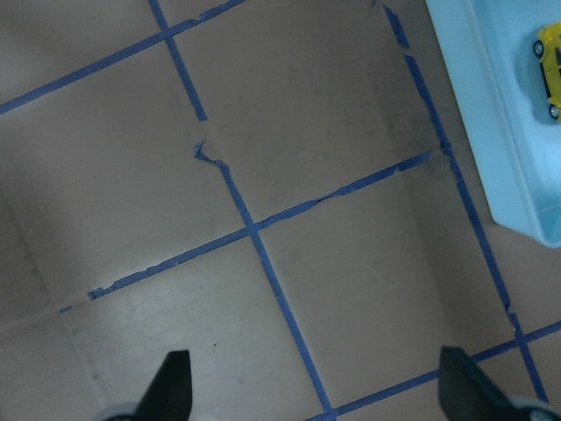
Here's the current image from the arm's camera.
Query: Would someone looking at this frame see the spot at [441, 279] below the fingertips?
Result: no
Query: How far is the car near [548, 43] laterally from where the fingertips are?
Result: right: 0.263 m
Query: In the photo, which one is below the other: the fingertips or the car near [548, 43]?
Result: the fingertips
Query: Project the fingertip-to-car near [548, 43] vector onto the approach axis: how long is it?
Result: approx. 0.275 m
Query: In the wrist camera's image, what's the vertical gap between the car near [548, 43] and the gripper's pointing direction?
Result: up: 0.207 m
